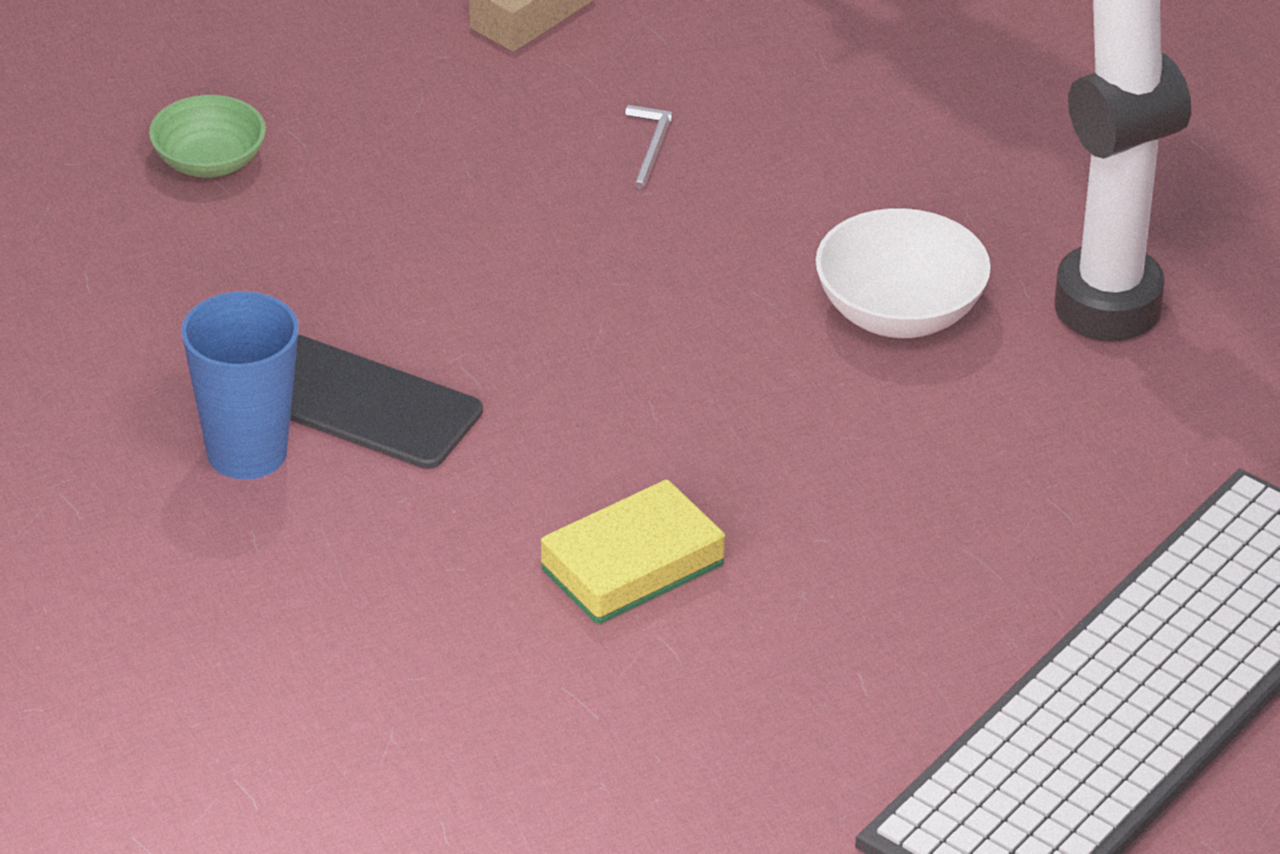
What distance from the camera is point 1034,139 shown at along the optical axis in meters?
3.302

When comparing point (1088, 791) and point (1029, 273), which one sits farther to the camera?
point (1029, 273)

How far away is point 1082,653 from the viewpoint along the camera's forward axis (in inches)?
113.39

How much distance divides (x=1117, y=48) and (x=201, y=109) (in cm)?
69.8

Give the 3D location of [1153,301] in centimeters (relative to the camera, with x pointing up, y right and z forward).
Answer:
(8.7, 35.4, 311.9)

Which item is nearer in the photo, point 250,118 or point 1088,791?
point 1088,791

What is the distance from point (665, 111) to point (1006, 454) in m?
0.430

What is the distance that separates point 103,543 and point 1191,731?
71.9 centimetres

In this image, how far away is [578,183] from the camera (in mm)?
3255

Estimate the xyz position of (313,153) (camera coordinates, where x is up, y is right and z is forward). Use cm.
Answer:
(19.8, -23.7, 327.7)

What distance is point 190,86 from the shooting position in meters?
3.334

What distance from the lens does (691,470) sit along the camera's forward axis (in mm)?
3026

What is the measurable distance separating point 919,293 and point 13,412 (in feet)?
2.078

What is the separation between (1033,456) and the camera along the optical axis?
3.041m

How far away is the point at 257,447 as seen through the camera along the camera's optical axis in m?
2.991

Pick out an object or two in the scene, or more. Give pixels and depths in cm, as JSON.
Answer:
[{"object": "keyboard", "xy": [1115, 701], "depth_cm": 284.4}, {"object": "bowl", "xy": [902, 271], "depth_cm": 317.6}]

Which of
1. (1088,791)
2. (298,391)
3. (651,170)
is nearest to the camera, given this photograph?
(1088,791)

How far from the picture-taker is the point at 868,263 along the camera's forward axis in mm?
3172
